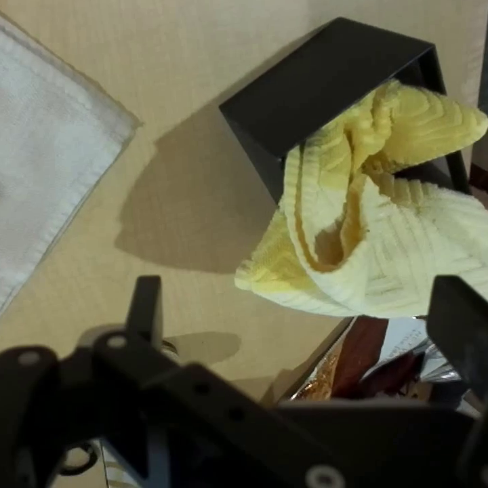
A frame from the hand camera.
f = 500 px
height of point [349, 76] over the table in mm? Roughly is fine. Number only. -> 84
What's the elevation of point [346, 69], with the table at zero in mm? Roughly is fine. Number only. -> 73
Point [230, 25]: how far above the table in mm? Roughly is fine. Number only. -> 0
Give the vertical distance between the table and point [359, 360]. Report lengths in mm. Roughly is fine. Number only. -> 42
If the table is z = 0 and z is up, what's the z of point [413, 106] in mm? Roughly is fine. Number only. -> 114
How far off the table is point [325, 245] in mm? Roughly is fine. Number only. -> 148
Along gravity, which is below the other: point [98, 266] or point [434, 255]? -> point [98, 266]
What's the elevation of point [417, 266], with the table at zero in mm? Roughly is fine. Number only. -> 162
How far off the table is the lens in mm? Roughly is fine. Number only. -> 375
